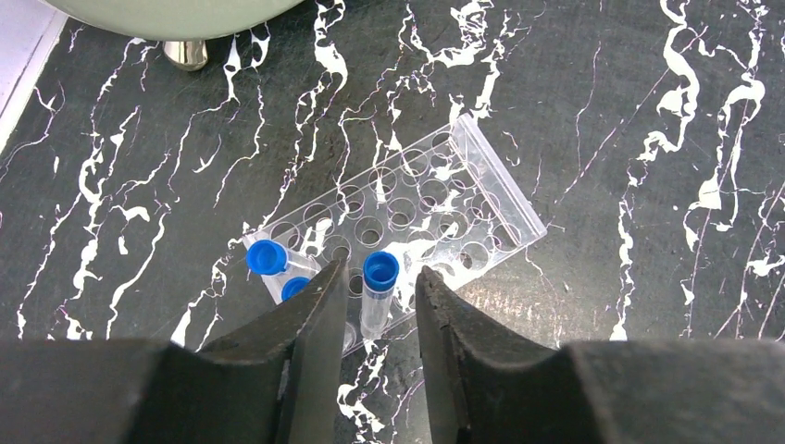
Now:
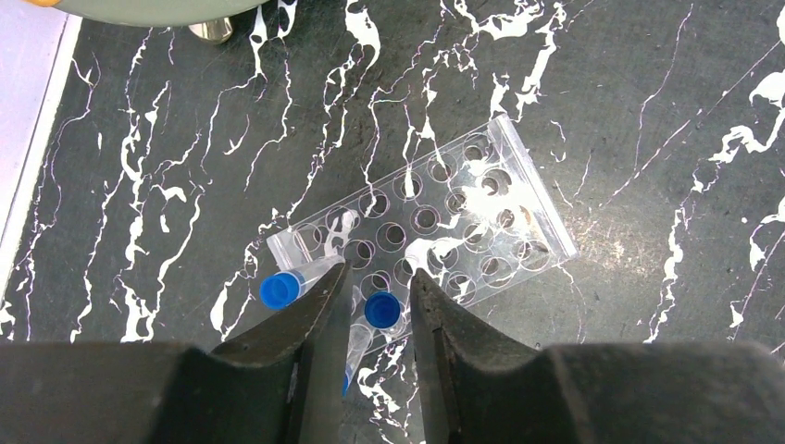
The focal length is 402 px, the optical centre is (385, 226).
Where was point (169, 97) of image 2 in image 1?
[138, 121]
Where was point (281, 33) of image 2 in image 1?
[255, 63]
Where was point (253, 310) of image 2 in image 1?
[219, 331]
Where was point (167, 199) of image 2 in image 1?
[128, 219]
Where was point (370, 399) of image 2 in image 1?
[352, 419]
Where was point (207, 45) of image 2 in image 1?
[181, 73]
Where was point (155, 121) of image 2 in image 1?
[121, 143]
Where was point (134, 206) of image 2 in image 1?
[89, 229]
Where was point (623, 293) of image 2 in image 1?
[588, 281]
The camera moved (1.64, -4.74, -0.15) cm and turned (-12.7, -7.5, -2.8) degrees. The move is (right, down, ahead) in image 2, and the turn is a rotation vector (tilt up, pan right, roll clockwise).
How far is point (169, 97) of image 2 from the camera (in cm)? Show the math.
In image 1: (138, 121)
Lens distortion: small
Corrected for the turn = (138, 121) rotated by (12.7, 7.5, 2.8) degrees = (195, 18)
Disparity in y = 18 - 97 = -79 px
Pixels from centre = 18 - 226 = -208 px
Depth = (focal length × move down - pixels from centre × move ahead) / disparity = (402 × (-4.74) - (-208) × (-0.15)) / (-79) = (-1905.48 - 31.2) / (-79) = -1936.68 / (-79) = 24.5 cm
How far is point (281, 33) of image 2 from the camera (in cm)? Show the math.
In image 1: (255, 63)
Lens distortion: small
Corrected for the turn = (255, 63) rotated by (12.7, 7.5, 2.8) degrees = (310, -51)
Disparity in y = -51 - 33 = -84 px
Pixels from centre = -51 - 226 = -277 px
Depth = (focal length × move down - pixels from centre × move ahead) / disparity = (402 × (-4.74) - (-277) × (-0.15)) / (-84) = (-1905.48 - 41.55) / (-84) = -1947.03 / (-84) = 23.2 cm
